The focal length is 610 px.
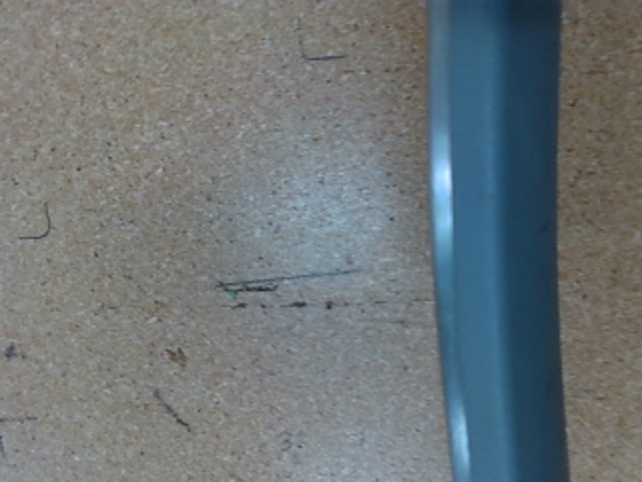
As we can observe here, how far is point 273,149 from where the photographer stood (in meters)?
0.242

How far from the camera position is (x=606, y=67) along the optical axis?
9.01 inches

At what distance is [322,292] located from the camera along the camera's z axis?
0.254 m

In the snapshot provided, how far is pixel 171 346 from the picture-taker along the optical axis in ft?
0.862

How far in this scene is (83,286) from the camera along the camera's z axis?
259mm

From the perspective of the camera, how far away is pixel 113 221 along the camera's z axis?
252mm

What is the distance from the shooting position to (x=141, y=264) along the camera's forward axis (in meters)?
0.255

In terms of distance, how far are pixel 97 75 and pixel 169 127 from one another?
3.3 cm

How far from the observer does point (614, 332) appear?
250mm

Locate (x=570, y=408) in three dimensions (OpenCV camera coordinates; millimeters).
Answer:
(100, 71, 259)

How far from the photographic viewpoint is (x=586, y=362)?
0.254 meters

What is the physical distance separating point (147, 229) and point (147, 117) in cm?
4.5

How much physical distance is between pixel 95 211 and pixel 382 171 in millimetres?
118

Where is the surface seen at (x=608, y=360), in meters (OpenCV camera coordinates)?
(0.114, 0.050, 0.253)

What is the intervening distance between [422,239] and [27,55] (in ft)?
0.559

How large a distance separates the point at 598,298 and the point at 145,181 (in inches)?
7.39

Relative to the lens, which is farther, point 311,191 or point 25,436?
point 25,436

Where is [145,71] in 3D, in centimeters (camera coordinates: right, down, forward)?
(-7.1, -6.4, 23.8)

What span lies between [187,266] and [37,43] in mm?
103
